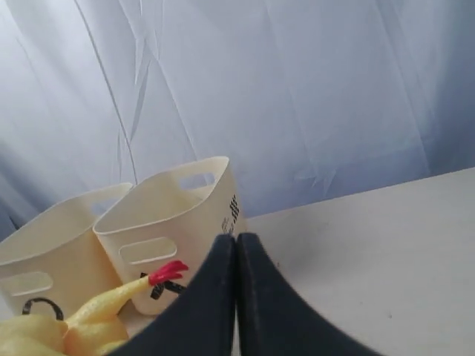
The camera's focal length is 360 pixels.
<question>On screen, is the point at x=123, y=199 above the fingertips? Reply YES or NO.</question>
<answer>YES</answer>
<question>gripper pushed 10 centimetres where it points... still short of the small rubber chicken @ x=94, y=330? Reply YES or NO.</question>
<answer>YES</answer>
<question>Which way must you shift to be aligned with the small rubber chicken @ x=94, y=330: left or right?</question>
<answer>left</answer>
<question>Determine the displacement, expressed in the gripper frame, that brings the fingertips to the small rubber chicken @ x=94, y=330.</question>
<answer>left: 15.8 centimetres, down: 25.4 centimetres, forward: 22.8 centimetres</answer>
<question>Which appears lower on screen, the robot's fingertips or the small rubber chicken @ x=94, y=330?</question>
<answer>the small rubber chicken @ x=94, y=330</answer>
